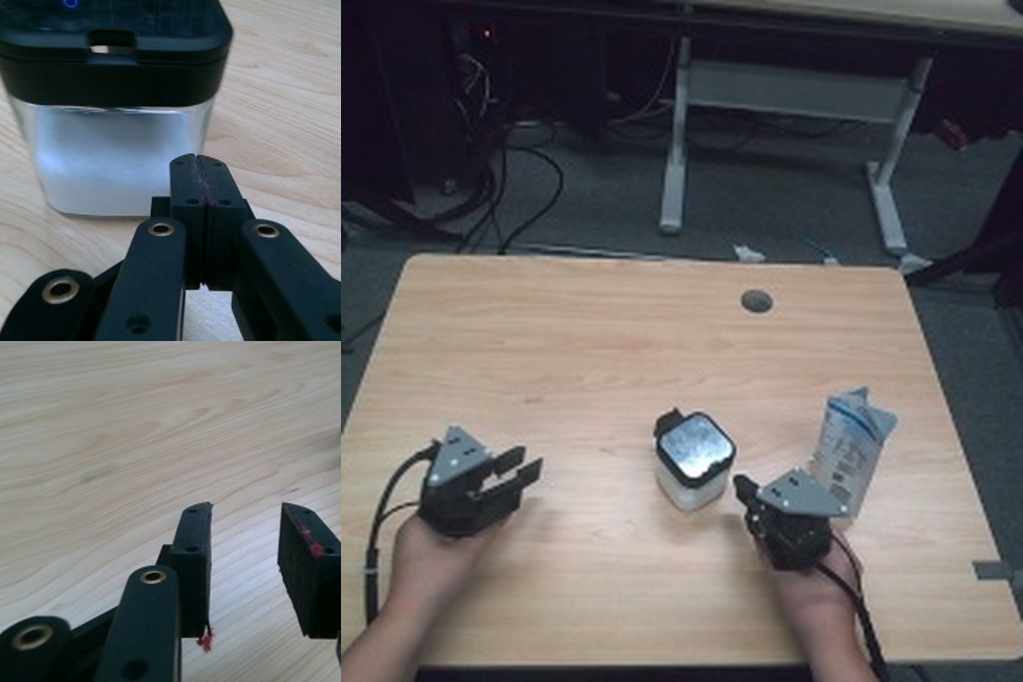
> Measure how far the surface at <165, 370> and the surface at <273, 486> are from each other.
approx 19 centimetres
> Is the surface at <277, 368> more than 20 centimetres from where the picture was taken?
Yes.
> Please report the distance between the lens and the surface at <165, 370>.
About 32 centimetres.
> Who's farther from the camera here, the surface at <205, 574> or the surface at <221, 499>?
The surface at <221, 499>, it's more distant.
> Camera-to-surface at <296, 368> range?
Somewhere near 33 centimetres.
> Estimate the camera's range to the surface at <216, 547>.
Roughly 17 centimetres from the viewpoint.
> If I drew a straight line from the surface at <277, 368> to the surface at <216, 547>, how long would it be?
Somewhere around 25 centimetres.
